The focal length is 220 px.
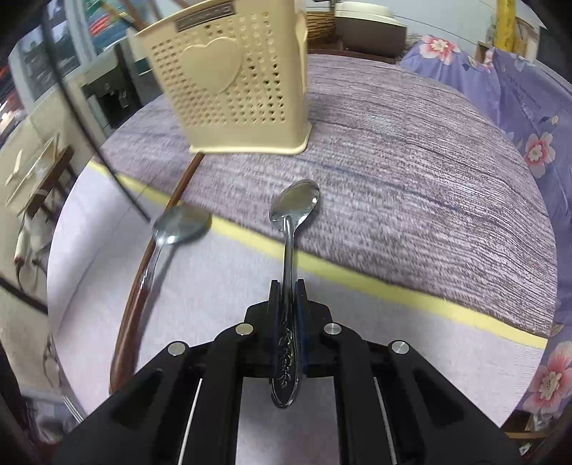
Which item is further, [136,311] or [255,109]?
[255,109]

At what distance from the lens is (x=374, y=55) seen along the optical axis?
0.486 meters

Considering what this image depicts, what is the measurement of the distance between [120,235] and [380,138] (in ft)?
0.936

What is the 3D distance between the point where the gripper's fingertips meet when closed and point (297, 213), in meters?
0.053

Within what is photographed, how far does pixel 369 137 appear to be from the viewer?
20.7cm

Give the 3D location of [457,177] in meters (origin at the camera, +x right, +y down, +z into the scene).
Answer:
(0.171, -0.053, 0.167)

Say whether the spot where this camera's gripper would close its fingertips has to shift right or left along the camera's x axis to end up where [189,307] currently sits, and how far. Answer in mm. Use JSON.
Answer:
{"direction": "left", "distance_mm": 66}

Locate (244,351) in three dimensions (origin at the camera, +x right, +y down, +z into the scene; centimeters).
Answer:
(-1.5, 4.4, 7.0)

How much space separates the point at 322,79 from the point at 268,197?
289 millimetres

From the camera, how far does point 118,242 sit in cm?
16.7

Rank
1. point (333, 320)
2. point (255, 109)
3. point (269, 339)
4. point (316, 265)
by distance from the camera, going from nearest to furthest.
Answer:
point (269, 339), point (333, 320), point (316, 265), point (255, 109)

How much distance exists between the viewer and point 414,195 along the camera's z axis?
6.28 inches

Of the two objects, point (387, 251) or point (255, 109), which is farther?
point (255, 109)

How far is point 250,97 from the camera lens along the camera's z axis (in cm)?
15.9

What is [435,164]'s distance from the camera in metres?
0.178

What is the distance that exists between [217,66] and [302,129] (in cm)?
9.8

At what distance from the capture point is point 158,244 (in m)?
0.148

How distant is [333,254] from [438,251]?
0.079 meters

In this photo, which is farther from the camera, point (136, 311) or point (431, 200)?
point (431, 200)

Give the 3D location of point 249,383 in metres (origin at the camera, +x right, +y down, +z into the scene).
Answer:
(-0.021, 0.086, 0.100)

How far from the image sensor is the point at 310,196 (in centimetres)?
15.7

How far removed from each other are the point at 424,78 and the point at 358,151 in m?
0.376

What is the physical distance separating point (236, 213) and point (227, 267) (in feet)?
0.150

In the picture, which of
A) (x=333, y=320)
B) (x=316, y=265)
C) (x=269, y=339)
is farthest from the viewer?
(x=316, y=265)

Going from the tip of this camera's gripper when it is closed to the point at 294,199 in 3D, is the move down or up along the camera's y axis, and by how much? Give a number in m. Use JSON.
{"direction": "up", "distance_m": 0.059}

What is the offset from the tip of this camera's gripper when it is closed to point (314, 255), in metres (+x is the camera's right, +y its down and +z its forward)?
(0.017, -0.021, 0.013)

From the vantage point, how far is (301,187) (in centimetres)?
16.1
